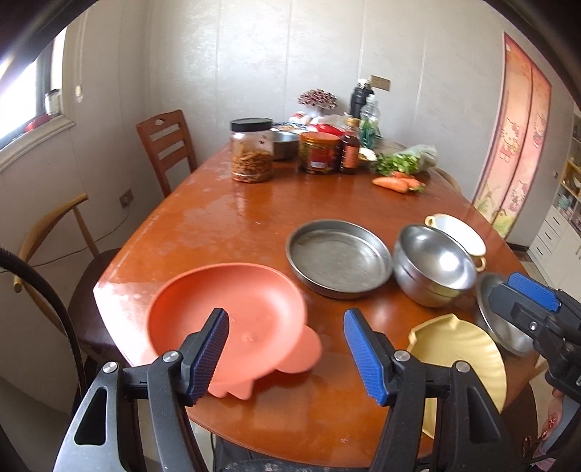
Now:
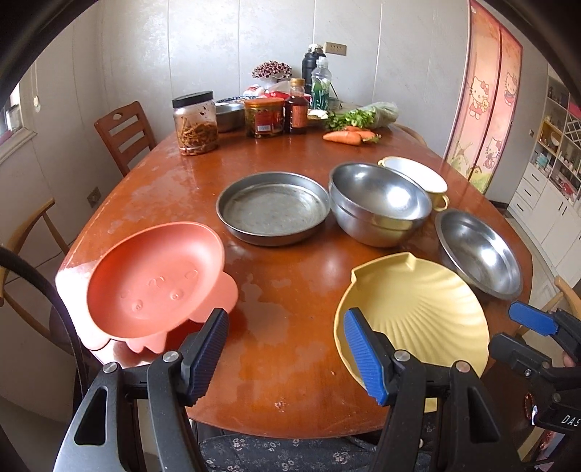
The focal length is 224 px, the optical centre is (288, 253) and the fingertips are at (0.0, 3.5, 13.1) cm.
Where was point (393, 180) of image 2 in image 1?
[446, 245]
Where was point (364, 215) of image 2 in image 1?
[423, 280]
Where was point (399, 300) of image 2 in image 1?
[442, 355]
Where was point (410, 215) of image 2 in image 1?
[458, 281]
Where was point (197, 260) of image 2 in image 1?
[271, 305]
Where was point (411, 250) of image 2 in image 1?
[454, 311]
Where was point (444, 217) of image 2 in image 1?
[483, 281]
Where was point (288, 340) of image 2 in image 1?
[355, 387]
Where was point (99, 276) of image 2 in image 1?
[161, 306]
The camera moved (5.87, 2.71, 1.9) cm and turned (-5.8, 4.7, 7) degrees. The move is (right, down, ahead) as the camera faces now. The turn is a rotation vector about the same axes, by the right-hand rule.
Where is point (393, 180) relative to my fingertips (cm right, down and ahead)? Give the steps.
Same point in image 1: (446, 245)
Lens distortion: too large to triangulate
Estimated depth: about 24.5 cm
Right of the camera: about 13.1 cm
Down from the camera: about -9.1 cm
From the fingertips = (right, down, depth) - fingertips = (13.1, -9.1, 24.5) - (0.0, 3.5, 13.1) = (13.1, -12.6, 11.4) cm
Is that point where the fingertips would close? no
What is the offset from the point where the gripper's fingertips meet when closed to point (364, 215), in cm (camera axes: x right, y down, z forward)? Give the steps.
Same point in image 1: (423, 280)
Lens distortion: too large to triangulate
Estimated depth: about 18.8 cm
Right of the camera: about 6.7 cm
Down from the camera: about -3.3 cm
From the fingertips = (right, down, depth) - fingertips = (6.7, -3.3, 18.8) - (0.0, 3.5, 13.1) = (6.7, -6.8, 5.7) cm
Is that point where the fingertips would close? no
